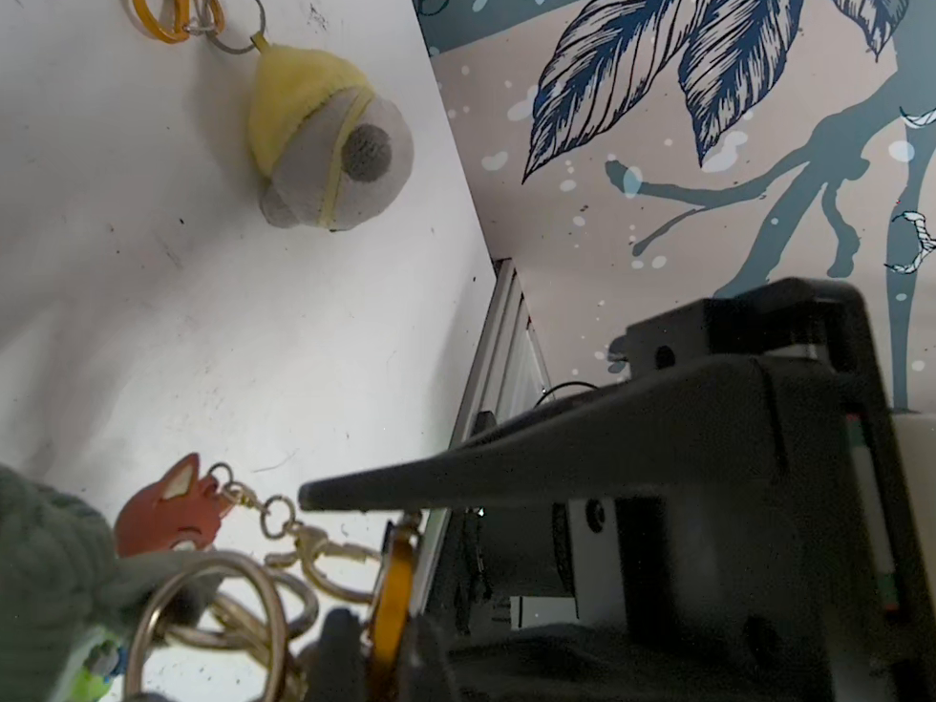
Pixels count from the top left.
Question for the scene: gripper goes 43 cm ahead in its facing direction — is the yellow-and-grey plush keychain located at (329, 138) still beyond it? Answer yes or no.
No.
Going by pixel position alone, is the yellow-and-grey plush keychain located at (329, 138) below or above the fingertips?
Above.
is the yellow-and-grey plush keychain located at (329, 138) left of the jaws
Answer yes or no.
Yes.
